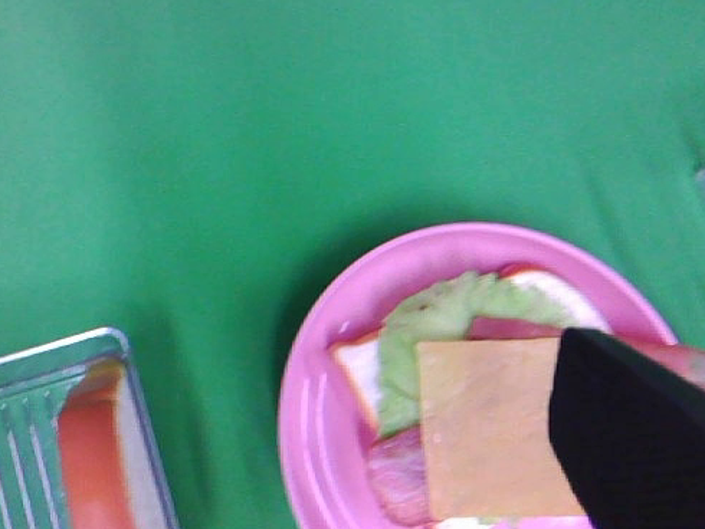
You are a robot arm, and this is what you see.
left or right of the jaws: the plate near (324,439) right
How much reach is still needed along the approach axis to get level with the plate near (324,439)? 18.9 centimeters
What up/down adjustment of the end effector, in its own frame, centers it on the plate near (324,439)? down: 16.9 centimeters
